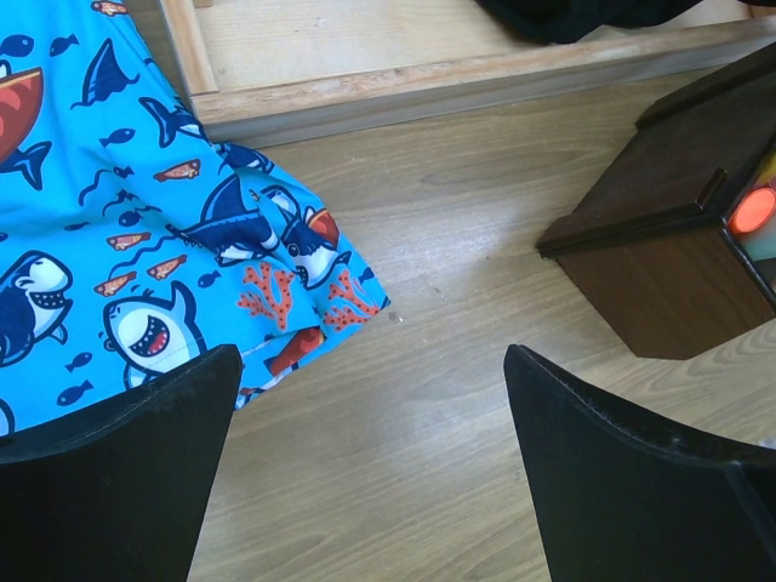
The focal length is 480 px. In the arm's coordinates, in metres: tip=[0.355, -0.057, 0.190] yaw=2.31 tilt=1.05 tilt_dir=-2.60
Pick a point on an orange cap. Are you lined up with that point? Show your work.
Orange cap: at (755, 209)
Where the gripper would land if it went straight down: (300, 360)
Gap right in the image ≈ 0.220 m
Gap up in the image ≈ 0.078 m
Image right, in the arm's axes = (cos(yaw), sin(yaw)) = (cos(2.31), sin(2.31)) = (-0.674, 0.739)
Image up, in the arm's axes = (-sin(yaw), cos(yaw)) = (-0.739, -0.674)
Move = gap right · image right + gap up · image up = 0.220 · (-0.674, 0.739) + 0.078 · (-0.739, -0.674) = (-0.206, 0.110) m
Target = tip + move = (0.355, -0.057) + (-0.206, 0.110) = (0.149, 0.053) m
Distance to move = √((-0.206)² + 0.110²) = 0.234 m
Lined up (within 0.02 m)? 0.234 ≥ 0.02, so no
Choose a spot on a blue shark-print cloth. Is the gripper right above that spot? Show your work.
Blue shark-print cloth: at (158, 245)
Where the gripper would land if it went straight down: (300, 360)
Gap right in the image ≈ -0.087 m
Gap up in the image ≈ 0.070 m
Image right, in the arm's axes = (cos(yaw), sin(yaw)) = (cos(2.31), sin(2.31)) = (-0.674, 0.739)
Image up, in the arm's axes = (-sin(yaw), cos(yaw)) = (-0.739, -0.674)
Move = gap right · image right + gap up · image up = -0.087 · (-0.674, 0.739) + 0.070 · (-0.739, -0.674) = (0.007, -0.111) m
Target = tip + move = (0.355, -0.057) + (0.007, -0.111) = (0.362, -0.168) m
Distance to move = √(0.007² + (-0.111)²) = 0.111 m
Lined up (within 0.02 m)? 0.111 ≥ 0.02, so no
